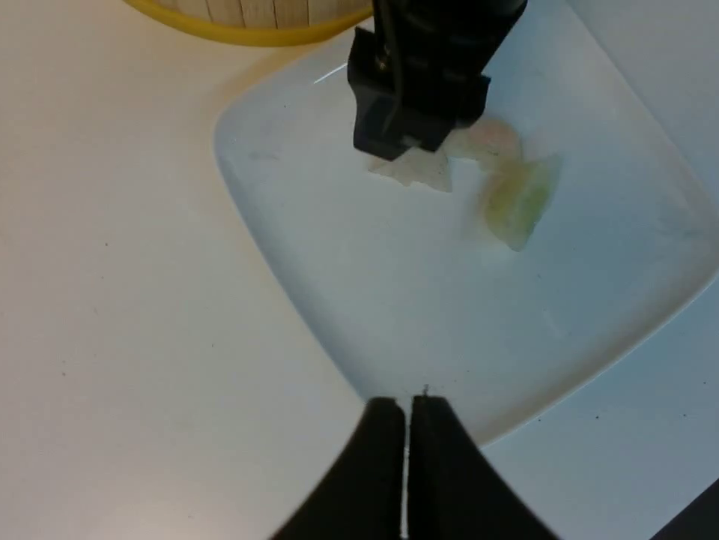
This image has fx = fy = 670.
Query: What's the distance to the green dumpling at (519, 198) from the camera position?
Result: 14.7 in
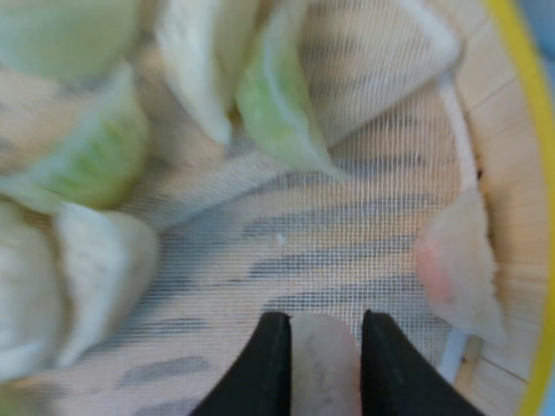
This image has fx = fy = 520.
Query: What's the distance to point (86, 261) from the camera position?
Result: 5.7 in
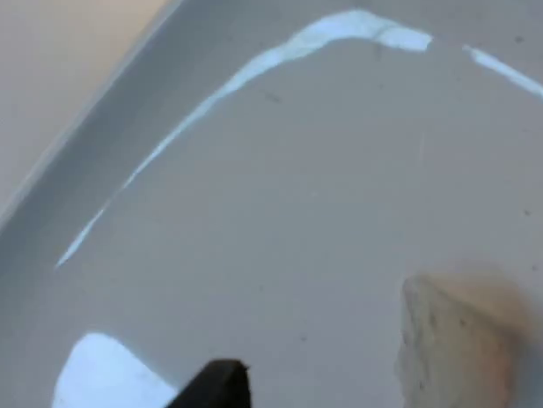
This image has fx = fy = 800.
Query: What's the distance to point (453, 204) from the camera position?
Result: 6.5 in
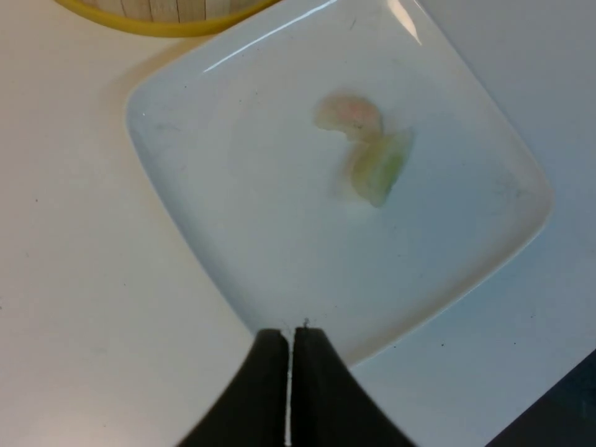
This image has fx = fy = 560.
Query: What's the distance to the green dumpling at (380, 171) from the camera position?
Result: 14.9 in
